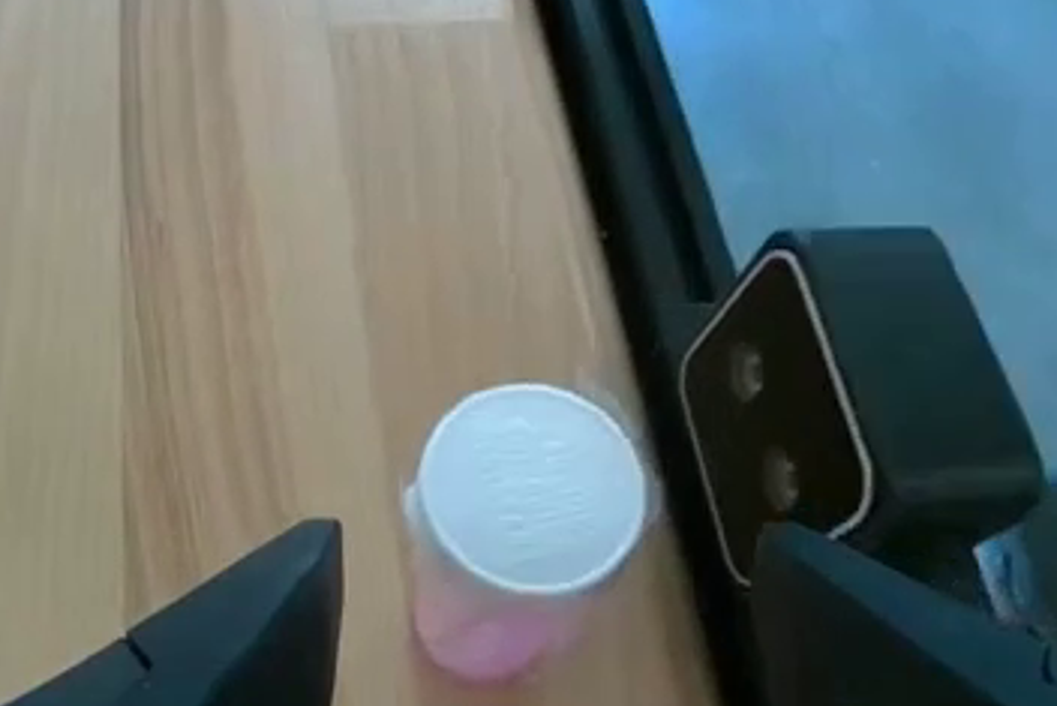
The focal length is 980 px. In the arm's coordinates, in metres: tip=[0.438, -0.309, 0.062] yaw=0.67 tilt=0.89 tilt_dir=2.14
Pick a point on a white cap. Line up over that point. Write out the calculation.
White cap: at (533, 491)
Spot straight below the gripper: (548, 582)
Gap right in the picture ≈ -0.001 m
Gap up in the picture ≈ 0.011 m
Picture right, in the arm's axes = (cos(yaw), sin(yaw)) = (cos(0.67), sin(0.67)) = (0.784, 0.621)
Picture up, in the arm's axes = (-sin(yaw), cos(yaw)) = (-0.621, 0.784)
Move = gap right × picture right + gap up × picture up = -0.001 × (0.784, 0.621) + 0.011 × (-0.621, 0.784) = (-0.008, 0.008) m
Goal = tip + move = (0.438, -0.309) + (-0.008, 0.008) = (0.430, -0.301) m
Distance to move = √((-0.008)² + 0.008²) = 0.011 m
Lined up before the move (within 0.02 m)? 0.011 < 0.02, so yes
